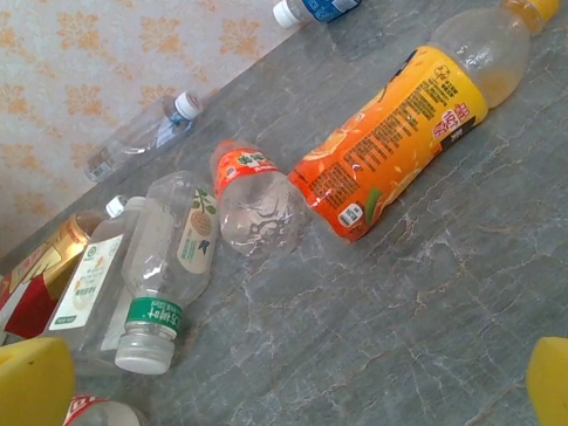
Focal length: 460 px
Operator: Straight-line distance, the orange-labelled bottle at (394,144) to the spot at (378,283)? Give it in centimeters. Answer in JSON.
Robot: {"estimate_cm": 8.7}
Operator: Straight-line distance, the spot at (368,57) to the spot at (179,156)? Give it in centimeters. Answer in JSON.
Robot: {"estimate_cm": 26.0}
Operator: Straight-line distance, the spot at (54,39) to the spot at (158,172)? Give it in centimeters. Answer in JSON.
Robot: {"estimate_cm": 19.8}
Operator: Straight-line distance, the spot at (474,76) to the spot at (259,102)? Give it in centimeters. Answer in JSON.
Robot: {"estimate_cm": 28.5}
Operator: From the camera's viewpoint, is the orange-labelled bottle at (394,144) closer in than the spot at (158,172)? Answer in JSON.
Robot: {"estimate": true}
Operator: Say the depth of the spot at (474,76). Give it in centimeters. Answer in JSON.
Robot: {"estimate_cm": 26.4}
